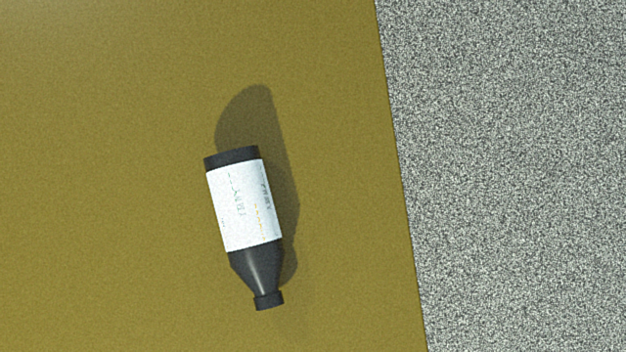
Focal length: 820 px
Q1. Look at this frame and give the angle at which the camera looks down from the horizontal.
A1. ~88°.

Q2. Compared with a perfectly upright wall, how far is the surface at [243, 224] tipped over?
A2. ~83°.

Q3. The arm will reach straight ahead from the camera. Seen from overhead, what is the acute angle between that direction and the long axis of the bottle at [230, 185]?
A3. ~15°.

